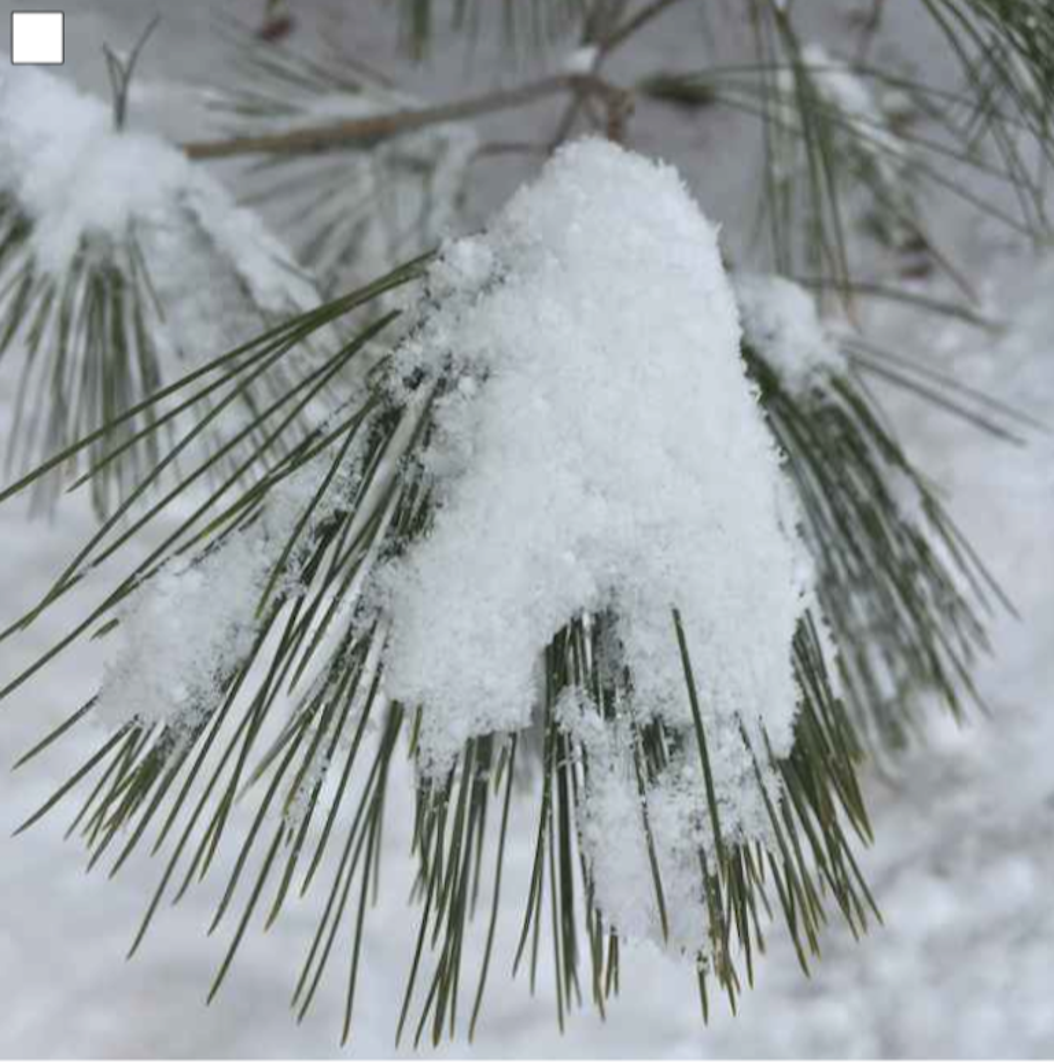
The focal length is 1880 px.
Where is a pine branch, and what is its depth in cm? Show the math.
Location: (405, 120)
Edge pixels: (191, 157), (619, 91)
Span in pixels = √((619 − 191)² + (157 − 91)²) = 433 px
Physical span ≈ 7.0 cm
Depth = focal length × physical span / span in pixels = 1880 × 7.0 / 433 = 30.4 cm
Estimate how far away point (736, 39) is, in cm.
39.2
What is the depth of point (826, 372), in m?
0.26
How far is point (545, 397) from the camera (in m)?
0.20
